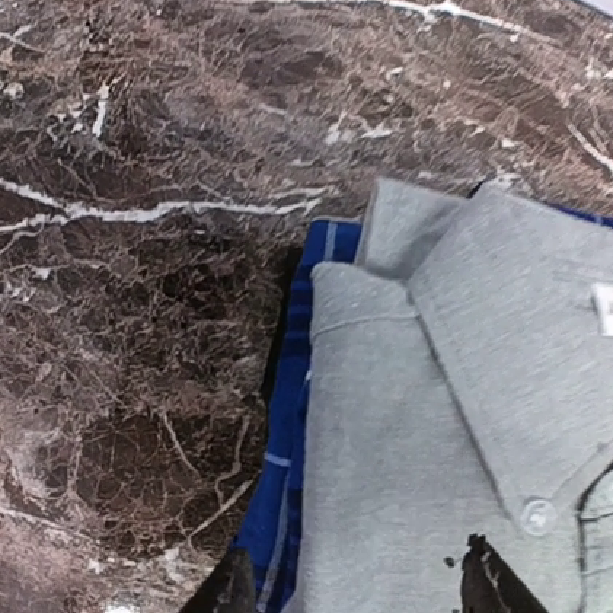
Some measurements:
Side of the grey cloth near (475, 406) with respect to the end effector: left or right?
That's right.

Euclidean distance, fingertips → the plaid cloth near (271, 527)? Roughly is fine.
Roughly 9 cm.

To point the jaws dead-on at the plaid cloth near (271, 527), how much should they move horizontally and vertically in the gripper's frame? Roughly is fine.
Move the gripper 3 cm to the left and 6 cm down.

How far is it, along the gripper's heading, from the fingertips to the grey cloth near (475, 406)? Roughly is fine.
Estimated 6 cm.

